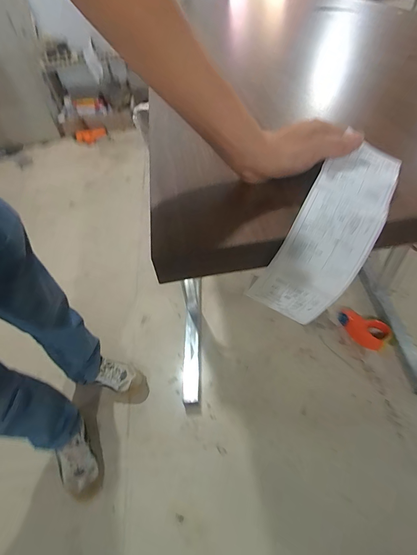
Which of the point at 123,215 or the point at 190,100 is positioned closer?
the point at 190,100

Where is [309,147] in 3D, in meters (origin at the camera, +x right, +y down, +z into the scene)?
(0.113, -0.145, 0.342)

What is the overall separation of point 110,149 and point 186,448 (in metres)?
2.130

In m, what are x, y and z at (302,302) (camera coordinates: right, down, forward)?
(0.105, 0.028, 0.343)

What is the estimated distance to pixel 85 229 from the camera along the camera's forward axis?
1.612 meters

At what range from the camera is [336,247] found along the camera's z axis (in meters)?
0.309

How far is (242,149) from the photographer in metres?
0.335

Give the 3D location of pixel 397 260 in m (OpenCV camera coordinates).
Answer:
(0.854, -0.077, 1.378)

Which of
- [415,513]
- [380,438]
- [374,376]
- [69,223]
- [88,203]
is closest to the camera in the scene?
[415,513]

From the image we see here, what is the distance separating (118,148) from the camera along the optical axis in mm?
2281

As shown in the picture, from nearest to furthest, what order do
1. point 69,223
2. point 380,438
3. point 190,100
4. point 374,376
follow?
1. point 190,100
2. point 380,438
3. point 374,376
4. point 69,223

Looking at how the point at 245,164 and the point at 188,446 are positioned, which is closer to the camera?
the point at 245,164

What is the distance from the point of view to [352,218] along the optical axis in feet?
1.031

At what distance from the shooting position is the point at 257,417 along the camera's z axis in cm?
95.6

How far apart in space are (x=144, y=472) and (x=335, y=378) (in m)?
0.668

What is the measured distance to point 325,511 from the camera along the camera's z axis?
793mm

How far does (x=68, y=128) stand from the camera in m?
2.470

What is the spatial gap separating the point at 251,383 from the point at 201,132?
0.880 m

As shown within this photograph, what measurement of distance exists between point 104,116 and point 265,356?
2386 millimetres

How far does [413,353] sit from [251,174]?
39.33 inches

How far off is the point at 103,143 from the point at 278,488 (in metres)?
2.458

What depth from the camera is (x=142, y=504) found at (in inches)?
32.13

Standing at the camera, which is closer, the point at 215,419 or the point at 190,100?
the point at 190,100
